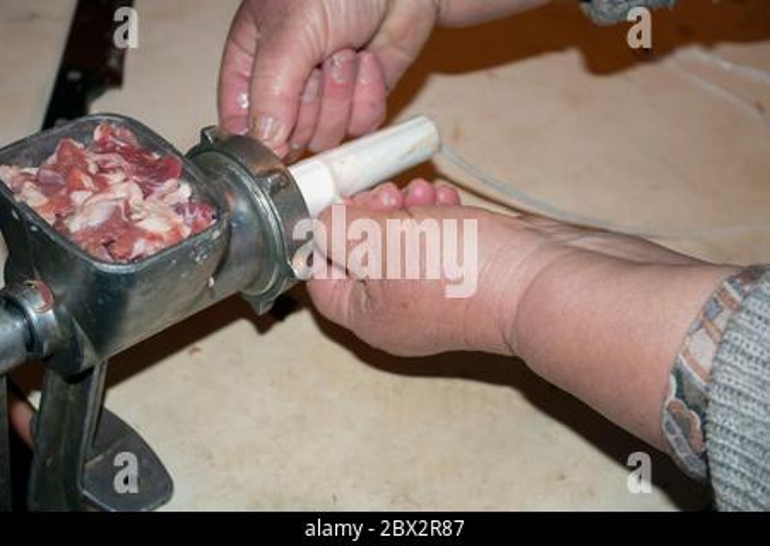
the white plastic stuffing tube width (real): 0.025 m.
